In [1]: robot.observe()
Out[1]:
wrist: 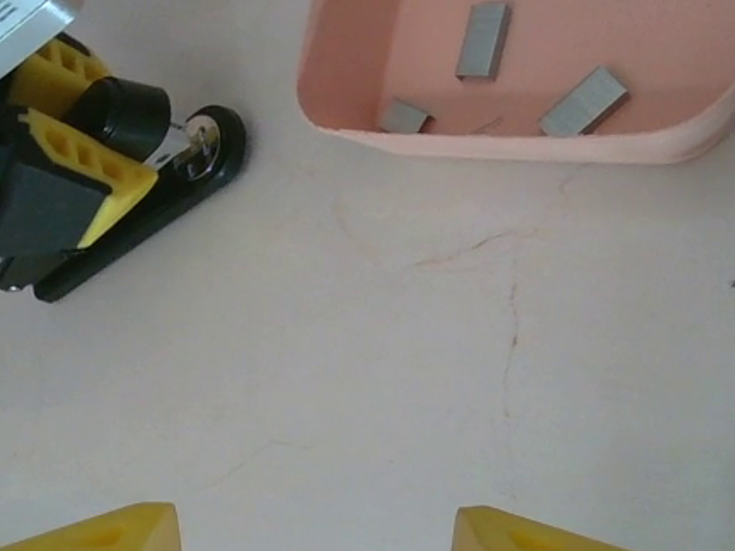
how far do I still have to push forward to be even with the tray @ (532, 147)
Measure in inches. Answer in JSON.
{"value_in": 4.6}
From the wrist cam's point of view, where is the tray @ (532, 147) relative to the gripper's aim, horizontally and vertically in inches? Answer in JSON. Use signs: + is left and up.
{"left_in": -2.4, "up_in": 1.0}
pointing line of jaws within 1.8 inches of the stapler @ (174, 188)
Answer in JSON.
{"value": false}
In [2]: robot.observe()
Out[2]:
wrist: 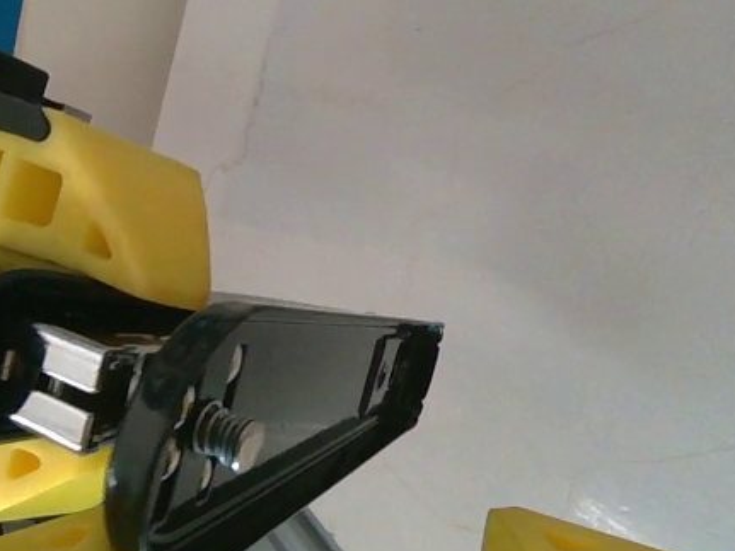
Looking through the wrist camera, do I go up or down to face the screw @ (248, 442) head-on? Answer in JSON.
{"value": "up"}
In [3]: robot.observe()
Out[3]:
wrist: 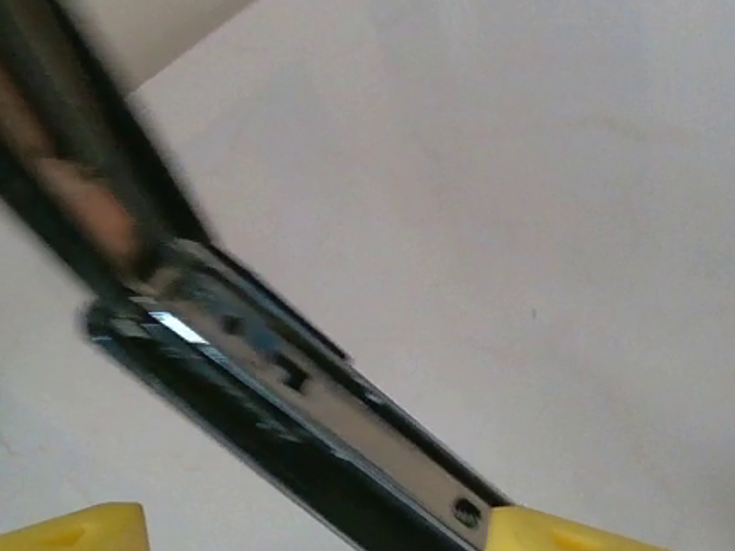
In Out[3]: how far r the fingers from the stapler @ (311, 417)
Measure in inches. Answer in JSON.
{"value_in": 1.7}
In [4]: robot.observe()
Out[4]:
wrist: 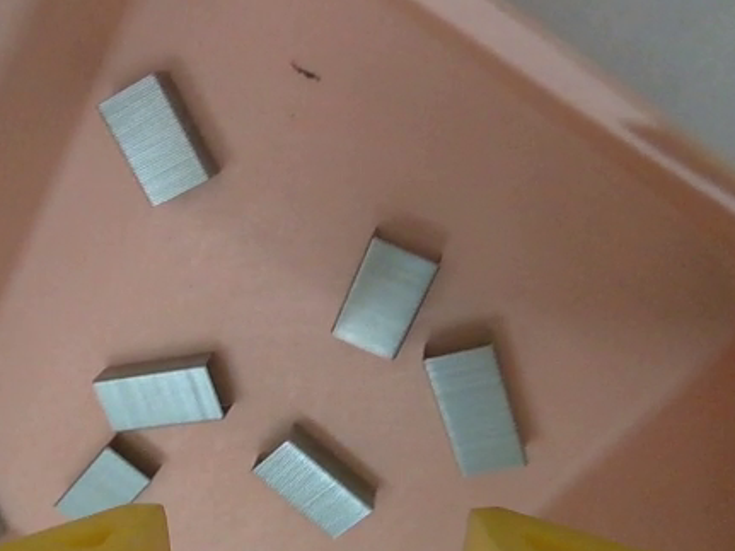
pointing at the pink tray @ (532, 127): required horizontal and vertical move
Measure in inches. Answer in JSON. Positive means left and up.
{"left_in": -1.3, "up_in": 1.9}
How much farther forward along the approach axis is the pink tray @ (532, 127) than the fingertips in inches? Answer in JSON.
{"value_in": 1.4}
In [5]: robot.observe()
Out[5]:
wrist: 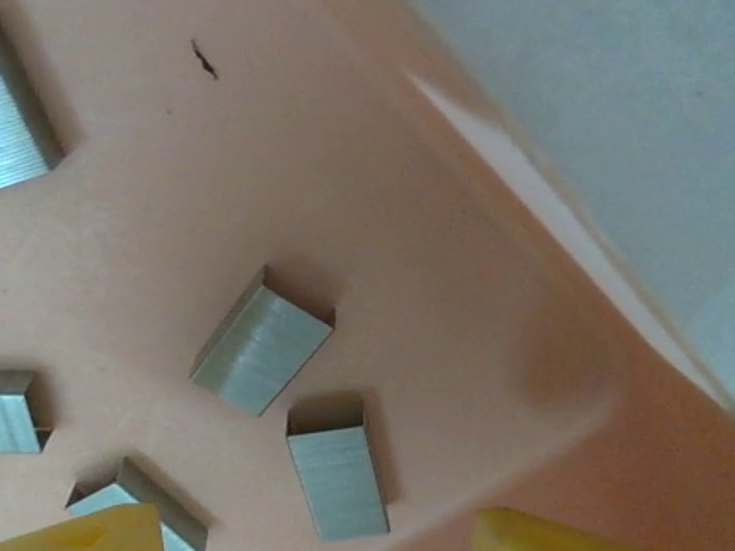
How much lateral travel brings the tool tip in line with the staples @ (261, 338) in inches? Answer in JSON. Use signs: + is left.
{"left_in": 0.3}
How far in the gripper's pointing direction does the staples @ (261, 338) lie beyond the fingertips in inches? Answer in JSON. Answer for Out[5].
{"value_in": 0.5}
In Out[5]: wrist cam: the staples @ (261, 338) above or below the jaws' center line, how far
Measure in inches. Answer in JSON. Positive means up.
{"up_in": 1.0}
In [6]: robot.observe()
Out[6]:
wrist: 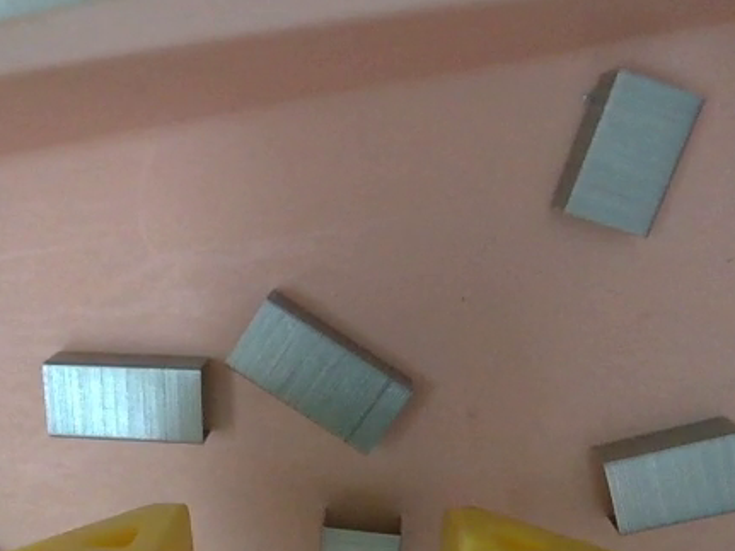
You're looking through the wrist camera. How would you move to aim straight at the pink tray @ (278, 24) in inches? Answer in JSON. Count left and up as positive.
{"left_in": 0.1, "up_in": 2.6}
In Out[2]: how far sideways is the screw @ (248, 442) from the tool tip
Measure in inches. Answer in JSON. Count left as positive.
{"left_in": 0.3}
